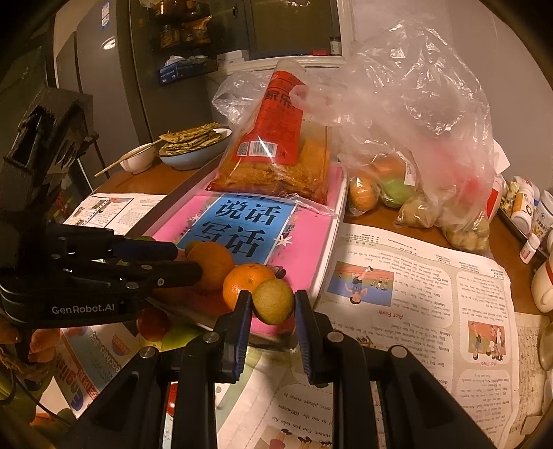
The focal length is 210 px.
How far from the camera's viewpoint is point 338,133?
0.24 metres

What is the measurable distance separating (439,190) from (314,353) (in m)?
0.23

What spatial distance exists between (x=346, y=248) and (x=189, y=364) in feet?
0.64

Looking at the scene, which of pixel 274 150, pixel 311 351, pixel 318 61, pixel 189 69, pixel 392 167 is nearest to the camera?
pixel 311 351

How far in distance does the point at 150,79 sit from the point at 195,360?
1155 millimetres

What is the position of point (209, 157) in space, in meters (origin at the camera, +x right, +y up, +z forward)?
(-0.138, 0.179, 0.410)

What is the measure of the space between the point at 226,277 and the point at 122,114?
1.03 m

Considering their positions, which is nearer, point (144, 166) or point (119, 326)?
point (119, 326)

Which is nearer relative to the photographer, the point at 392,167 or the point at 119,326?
the point at 119,326

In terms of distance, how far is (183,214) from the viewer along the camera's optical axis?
0.914 ft

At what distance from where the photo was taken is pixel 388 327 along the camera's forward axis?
0.15 m

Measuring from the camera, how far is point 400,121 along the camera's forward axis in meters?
0.17

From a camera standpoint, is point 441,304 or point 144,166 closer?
point 441,304

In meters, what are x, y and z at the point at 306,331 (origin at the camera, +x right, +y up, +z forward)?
(0.014, -0.038, 0.084)

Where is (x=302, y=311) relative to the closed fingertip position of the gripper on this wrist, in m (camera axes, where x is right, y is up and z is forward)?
(0.012, 0.003, -0.031)

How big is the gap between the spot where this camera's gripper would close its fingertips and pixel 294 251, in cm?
8.8

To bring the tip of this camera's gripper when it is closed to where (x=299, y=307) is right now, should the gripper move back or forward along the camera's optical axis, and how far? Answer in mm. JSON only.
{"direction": "back", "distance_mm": 26}

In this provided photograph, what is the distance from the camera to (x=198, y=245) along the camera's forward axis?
177 mm

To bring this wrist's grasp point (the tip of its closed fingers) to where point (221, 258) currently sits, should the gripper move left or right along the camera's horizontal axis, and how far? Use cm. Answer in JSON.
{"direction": "left", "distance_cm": 4.5}

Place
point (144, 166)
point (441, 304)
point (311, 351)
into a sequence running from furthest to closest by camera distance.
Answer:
point (144, 166), point (441, 304), point (311, 351)

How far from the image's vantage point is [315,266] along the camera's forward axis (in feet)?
0.64

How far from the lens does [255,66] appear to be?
0.95 metres

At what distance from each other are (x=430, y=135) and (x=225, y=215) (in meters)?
0.26

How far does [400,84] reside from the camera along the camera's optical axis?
0.16 m

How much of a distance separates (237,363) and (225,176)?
271 mm

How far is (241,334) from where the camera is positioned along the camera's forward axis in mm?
83

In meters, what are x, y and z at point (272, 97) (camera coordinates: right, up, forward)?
(-0.002, 0.206, 0.252)
